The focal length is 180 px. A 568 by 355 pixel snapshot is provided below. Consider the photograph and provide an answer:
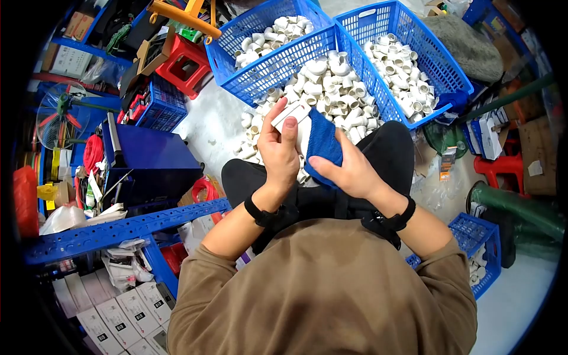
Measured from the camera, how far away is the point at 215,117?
4.218ft

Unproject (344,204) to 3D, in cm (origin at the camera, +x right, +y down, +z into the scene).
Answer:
(12.7, 7.3, 44.2)

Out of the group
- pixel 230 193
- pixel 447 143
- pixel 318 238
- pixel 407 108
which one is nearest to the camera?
pixel 318 238

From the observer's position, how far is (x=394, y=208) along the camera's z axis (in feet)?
0.90

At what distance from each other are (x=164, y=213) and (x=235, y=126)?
0.83 m

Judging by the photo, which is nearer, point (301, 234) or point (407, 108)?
point (301, 234)

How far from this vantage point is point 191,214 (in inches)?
29.57

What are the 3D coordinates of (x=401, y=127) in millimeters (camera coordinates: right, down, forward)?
(368, -163, 530)

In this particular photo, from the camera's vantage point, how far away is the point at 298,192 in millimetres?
550

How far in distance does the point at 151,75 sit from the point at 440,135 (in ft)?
7.37

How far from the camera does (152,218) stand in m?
0.53

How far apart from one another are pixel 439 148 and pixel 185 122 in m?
2.02

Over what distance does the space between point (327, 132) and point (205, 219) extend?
0.70 meters

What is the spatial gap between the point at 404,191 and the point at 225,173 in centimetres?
61.0

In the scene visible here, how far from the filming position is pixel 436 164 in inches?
38.26

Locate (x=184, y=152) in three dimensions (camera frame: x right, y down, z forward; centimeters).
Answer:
(-87.2, -18.0, 126.8)

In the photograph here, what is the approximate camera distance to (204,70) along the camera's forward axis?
116.6 centimetres

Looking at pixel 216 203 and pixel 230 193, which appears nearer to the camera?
pixel 230 193

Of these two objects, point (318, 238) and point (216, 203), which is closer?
point (318, 238)

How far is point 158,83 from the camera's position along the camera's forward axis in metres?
1.08

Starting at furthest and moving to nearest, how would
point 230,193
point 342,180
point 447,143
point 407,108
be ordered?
point 447,143, point 407,108, point 230,193, point 342,180

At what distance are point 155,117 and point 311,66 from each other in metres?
1.28

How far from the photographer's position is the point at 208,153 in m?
1.33
